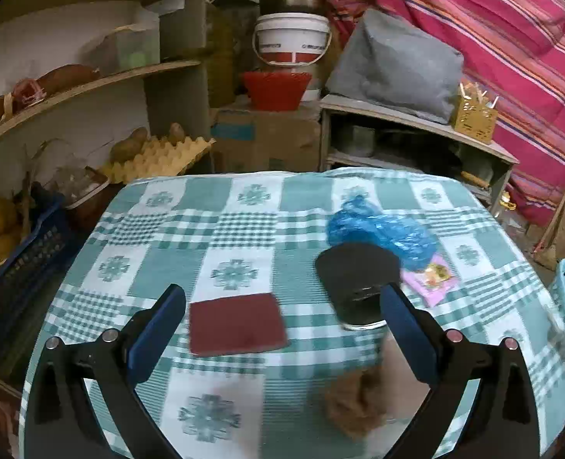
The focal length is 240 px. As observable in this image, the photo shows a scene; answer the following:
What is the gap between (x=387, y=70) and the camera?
0.617 metres

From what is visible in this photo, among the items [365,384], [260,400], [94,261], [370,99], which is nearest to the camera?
[365,384]

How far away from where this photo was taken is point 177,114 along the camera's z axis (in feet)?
2.170

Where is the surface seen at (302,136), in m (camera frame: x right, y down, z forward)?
(0.055, -0.258, 0.625)

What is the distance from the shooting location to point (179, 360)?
17.0 centimetres

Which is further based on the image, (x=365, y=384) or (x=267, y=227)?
(x=267, y=227)

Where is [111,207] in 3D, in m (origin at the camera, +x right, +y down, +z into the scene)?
(-0.291, -0.034, 0.331)

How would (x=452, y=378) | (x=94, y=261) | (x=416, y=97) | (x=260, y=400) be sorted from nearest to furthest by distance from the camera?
(x=452, y=378) → (x=260, y=400) → (x=94, y=261) → (x=416, y=97)

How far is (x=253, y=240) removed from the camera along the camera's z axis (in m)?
0.289

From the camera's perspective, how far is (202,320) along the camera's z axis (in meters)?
0.193

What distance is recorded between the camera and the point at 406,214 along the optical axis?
1.102 feet

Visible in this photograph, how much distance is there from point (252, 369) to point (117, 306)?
0.159 m

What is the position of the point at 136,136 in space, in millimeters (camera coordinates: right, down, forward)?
(-456, -286, 603)

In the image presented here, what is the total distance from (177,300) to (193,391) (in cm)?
11.6

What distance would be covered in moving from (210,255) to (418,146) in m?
0.950

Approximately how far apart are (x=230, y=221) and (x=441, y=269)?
0.277m

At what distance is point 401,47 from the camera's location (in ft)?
1.764

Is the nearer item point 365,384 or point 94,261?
point 365,384

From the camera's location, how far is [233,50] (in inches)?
29.55

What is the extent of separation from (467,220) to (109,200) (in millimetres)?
707

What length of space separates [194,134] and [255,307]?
666 mm

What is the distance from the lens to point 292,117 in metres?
0.616

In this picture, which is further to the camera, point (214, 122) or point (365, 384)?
point (214, 122)
